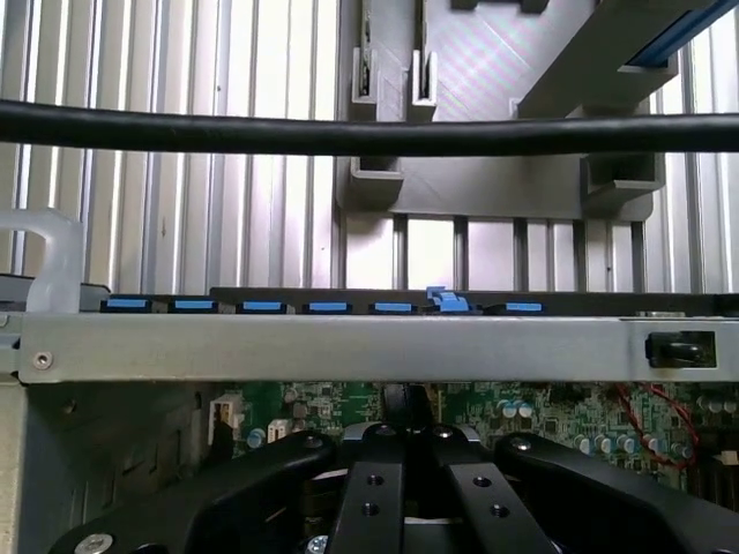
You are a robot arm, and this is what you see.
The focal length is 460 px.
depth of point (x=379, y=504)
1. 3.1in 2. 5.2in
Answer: 1
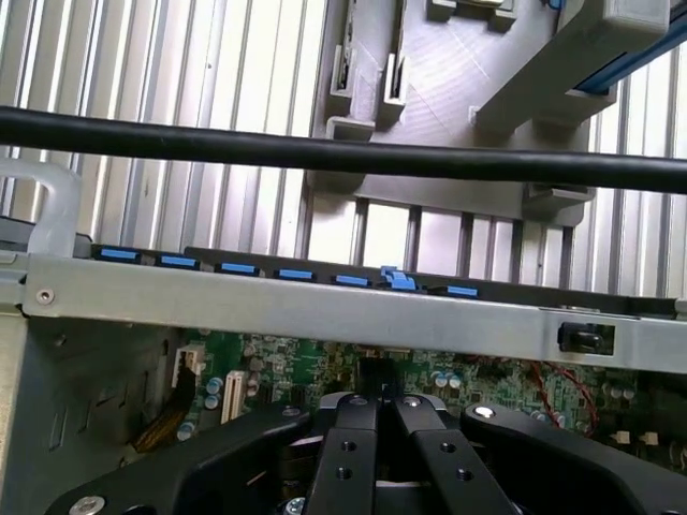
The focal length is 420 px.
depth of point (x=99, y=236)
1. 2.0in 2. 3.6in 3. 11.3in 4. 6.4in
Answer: 3
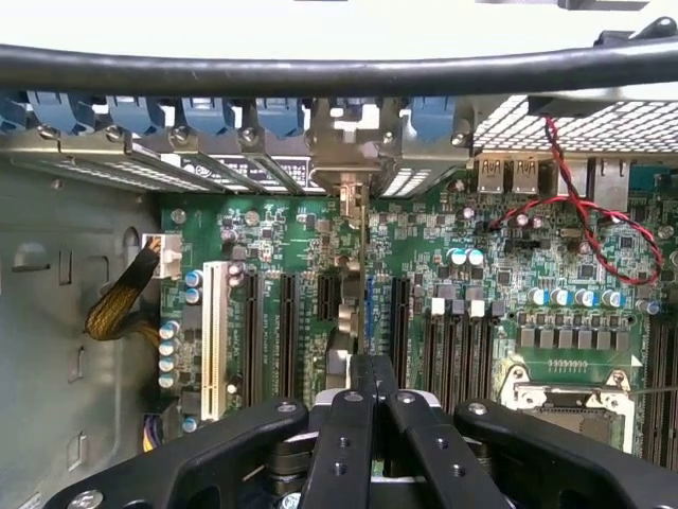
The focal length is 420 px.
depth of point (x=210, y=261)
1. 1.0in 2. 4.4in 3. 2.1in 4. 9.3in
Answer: 4
